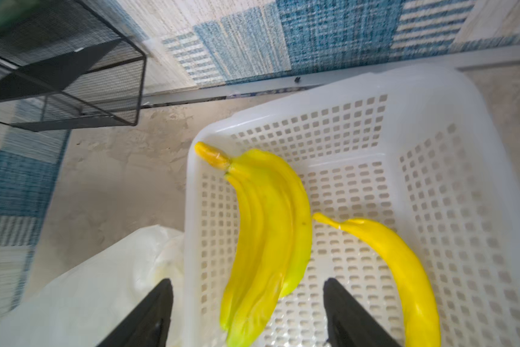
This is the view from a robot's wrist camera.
- in-hand camera vertical offset from the tool axis to the white basket at pixel (389, 143): Up by 0.5 inches.
- camera depth of the white basket at pixel (389, 143): 9.7 inches.
- required lateral move for the white basket at pixel (389, 143): Right.
